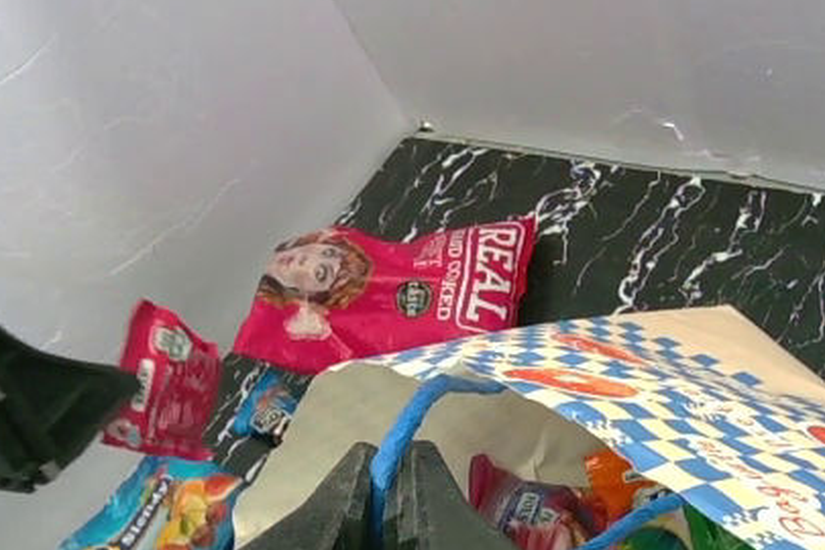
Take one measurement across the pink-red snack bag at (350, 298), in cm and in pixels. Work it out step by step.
True span ≈ 22.5 cm
Endpoints: (253, 304), (521, 289)
Apparent span = √((521 − 253)² + (304 − 289)²) = 268 px
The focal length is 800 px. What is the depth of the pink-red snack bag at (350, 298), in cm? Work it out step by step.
Depth = focal length × true span ÷ apparent span = 800 × 22.5 ÷ 268 = 67.2 cm
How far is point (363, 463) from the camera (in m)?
0.13
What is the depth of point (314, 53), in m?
0.85
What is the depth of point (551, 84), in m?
0.76
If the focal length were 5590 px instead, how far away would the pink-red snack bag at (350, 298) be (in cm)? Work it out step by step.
Depth = focal length × true span ÷ apparent span = 5590 × 22.5 ÷ 268 = 469.3 cm
